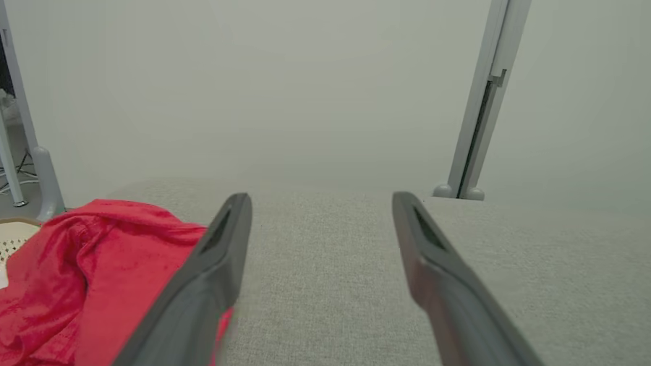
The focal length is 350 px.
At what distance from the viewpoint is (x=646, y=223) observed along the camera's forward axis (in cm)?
44.7

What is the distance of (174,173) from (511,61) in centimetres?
76.7

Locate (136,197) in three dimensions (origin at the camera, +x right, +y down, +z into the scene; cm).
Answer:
(-23.5, 1.7, 44.6)

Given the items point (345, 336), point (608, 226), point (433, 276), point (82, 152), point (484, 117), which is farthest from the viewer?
point (82, 152)

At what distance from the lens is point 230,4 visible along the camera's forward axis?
0.67 metres

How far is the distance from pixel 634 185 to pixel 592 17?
1.280 ft

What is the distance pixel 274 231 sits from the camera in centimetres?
36.7

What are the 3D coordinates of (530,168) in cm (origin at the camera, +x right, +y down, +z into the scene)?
(45.3, -3.1, 77.1)

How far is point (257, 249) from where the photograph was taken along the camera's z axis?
0.34 meters

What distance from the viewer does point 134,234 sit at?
0.27m

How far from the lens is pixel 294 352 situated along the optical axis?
238mm

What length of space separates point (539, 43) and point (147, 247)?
742 mm

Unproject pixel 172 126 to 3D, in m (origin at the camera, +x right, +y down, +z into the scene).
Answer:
(-0.337, -0.126, 0.788)

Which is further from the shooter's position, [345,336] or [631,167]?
[631,167]

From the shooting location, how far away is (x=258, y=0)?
0.66m

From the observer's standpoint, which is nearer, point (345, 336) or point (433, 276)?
point (433, 276)

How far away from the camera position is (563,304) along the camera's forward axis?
288mm

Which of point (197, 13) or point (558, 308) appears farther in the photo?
point (197, 13)

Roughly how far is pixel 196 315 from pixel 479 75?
75.4 centimetres

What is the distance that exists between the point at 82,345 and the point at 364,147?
64.4 centimetres

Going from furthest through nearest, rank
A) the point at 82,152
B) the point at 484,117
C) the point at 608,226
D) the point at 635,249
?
the point at 82,152 > the point at 484,117 > the point at 608,226 > the point at 635,249

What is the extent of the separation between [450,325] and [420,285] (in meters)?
0.01

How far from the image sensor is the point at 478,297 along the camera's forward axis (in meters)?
0.07
